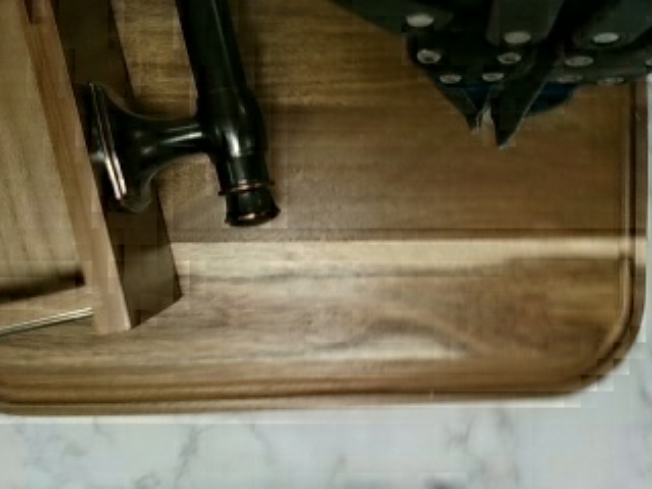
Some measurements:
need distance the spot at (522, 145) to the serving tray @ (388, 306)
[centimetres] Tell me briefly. About 11.7 centimetres, straight-line.
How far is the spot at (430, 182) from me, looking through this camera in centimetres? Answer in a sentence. It's roughly 34.5 centimetres from the lens.
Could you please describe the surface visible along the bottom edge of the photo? A white, grey-veined marble-look surface
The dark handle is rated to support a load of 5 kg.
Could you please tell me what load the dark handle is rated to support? The dark handle is rated to support 5 kg.
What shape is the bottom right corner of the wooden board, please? Rounded
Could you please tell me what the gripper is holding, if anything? The gripper does not appear to be holding anything.
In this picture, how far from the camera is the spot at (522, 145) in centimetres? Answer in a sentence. That's 34.5 centimetres.
